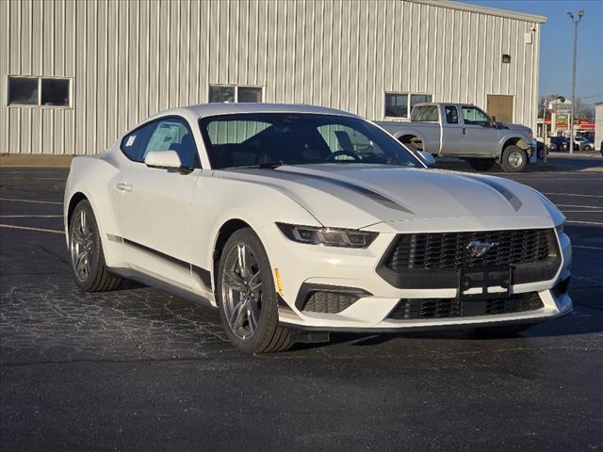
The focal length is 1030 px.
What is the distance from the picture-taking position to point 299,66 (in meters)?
31.0

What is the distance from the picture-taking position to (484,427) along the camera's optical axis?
441cm

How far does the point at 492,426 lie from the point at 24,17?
25.5 meters

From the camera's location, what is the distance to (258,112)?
7090 millimetres

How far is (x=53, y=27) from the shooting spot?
28016 mm

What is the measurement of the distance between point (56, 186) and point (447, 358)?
1499 cm

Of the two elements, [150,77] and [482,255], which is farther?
[150,77]

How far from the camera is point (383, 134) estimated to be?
7.36 metres

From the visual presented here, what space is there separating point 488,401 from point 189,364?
1640 millimetres

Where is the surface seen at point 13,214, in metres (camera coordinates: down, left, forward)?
(-0.16, 3.90, 13.96)

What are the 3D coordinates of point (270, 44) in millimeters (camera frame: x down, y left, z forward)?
(-5386, 909, 30578)

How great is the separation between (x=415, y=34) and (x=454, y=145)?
6.14 metres

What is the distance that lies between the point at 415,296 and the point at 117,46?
2473 cm

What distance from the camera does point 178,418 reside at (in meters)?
4.51

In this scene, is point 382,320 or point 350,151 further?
point 350,151

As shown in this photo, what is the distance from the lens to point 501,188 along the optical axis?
5.95m

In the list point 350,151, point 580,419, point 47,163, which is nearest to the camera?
point 580,419

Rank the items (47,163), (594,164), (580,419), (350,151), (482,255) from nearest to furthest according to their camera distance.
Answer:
(580,419) → (482,255) → (350,151) → (47,163) → (594,164)

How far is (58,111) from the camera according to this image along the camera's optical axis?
28.4m

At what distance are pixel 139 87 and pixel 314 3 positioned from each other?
599 cm

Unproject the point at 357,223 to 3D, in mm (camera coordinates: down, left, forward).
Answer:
(-12, -288, 5289)

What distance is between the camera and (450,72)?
108ft

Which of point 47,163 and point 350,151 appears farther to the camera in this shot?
point 47,163
